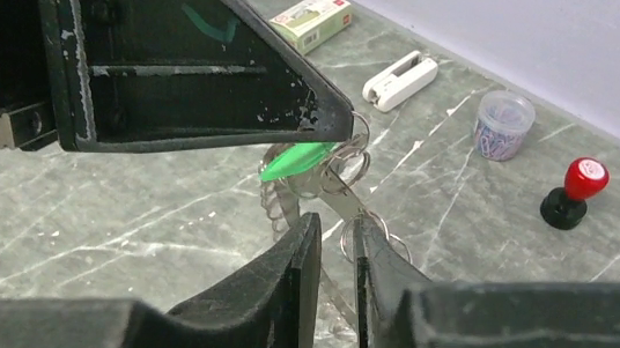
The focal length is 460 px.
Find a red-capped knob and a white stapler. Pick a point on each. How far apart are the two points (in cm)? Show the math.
Red-capped knob: at (589, 177), depth ≈ 41.0 cm
White stapler: at (390, 87), depth ≈ 54.1 cm
Gap across the image ≈ 20.0 cm
Depth gap = 54.1 - 41.0 = 13.1 cm
Total distance = sqrt(gap across the image^2 + depth gap^2) = sqrt(20.0^2 + 13.1^2) = 23.9 cm
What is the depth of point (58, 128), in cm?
12.6
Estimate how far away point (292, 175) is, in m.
0.169
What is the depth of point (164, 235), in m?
0.431
